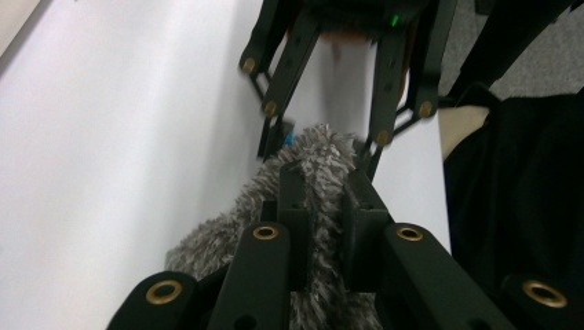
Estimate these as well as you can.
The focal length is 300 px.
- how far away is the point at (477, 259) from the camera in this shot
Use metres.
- ~0.240 m
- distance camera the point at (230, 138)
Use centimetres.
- ~19.6 cm
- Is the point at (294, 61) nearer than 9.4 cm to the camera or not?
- no
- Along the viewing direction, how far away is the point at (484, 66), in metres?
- ~0.410 m
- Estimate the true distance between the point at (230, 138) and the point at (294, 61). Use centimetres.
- ~7.6 cm
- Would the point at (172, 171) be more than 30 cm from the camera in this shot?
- no
